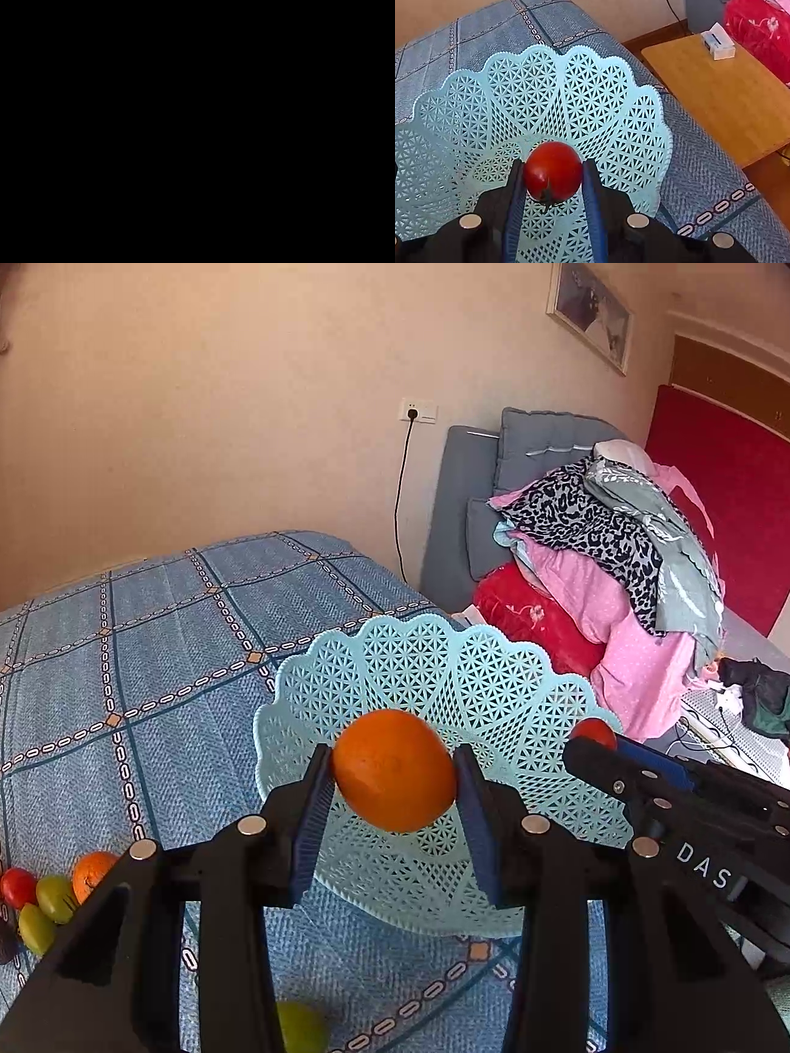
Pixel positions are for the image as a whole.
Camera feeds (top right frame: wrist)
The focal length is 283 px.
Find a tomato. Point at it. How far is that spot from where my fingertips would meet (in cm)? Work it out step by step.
Where the fingertips would meet: at (556, 173), depth ≈ 12.9 cm
Tomato: at (552, 170), depth ≈ 11.2 cm
Ahead = object depth − fingertip depth = 11.2 − 12.9 = -1.7 cm
Right of the fingertips ≈ -0.1 cm
Down from the fingertips ≈ -0.6 cm
Straight-line distance = √(ahead² + right² + down²) = √((-1.7)² + (-0.1)² + (-0.6)²) = 1.8 cm
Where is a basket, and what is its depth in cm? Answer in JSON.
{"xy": [602, 91], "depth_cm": 22.2}
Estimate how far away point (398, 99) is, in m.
0.368
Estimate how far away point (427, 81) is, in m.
0.374
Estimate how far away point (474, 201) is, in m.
0.208
